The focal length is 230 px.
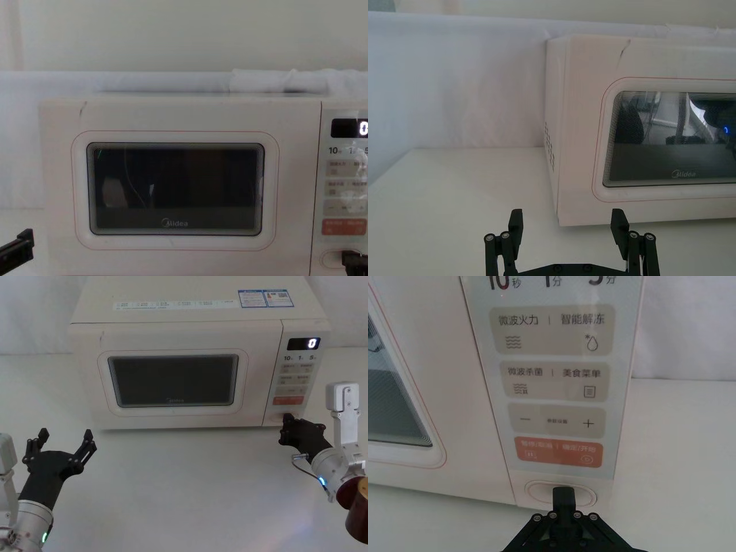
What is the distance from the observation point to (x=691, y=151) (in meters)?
0.300

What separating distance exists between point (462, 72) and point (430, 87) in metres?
0.082

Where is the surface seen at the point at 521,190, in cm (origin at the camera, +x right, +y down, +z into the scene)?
(-5.9, 9.7, 42.0)

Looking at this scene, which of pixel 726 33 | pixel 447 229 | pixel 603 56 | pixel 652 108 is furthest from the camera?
pixel 726 33

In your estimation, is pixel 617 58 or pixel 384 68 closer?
pixel 617 58

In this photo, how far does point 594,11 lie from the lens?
0.565 metres

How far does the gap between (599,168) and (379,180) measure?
413mm

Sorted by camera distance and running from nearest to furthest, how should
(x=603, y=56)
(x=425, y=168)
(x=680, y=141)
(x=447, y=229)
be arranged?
(x=603, y=56), (x=680, y=141), (x=447, y=229), (x=425, y=168)

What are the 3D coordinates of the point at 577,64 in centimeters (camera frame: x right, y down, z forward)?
(2.4, -7.4, 23.1)

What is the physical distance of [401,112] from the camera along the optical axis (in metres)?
0.513

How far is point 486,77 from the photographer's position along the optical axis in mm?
507

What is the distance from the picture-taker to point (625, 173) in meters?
0.294

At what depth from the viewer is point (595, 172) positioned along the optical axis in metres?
0.280

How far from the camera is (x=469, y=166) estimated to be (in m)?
0.483

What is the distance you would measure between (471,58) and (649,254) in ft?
1.601

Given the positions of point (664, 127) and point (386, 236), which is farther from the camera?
point (386, 236)

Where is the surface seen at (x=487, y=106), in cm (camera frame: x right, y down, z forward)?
(-15.4, -7.3, 53.2)

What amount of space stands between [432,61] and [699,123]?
1.658ft

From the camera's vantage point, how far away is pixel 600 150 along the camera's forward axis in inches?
10.63

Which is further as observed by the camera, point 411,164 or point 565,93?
point 411,164

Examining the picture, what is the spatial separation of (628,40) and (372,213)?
0.426 m

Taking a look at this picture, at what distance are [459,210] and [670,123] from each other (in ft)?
1.096

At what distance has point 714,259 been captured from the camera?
11.69 inches
